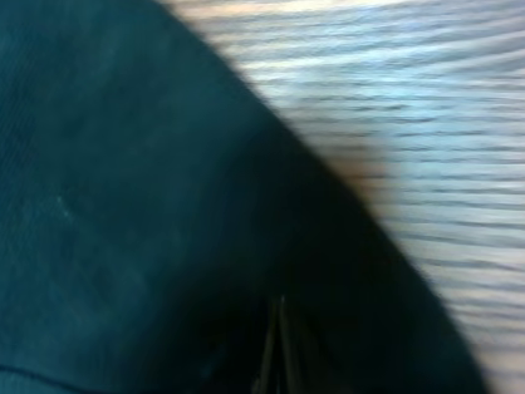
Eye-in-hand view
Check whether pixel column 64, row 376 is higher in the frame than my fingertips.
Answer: No.
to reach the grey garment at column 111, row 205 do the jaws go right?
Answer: no
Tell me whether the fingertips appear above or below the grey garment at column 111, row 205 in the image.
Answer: The fingertips appear below the grey garment at column 111, row 205 in the image.
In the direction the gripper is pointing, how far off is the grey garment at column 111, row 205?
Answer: About 27 mm, forward only.
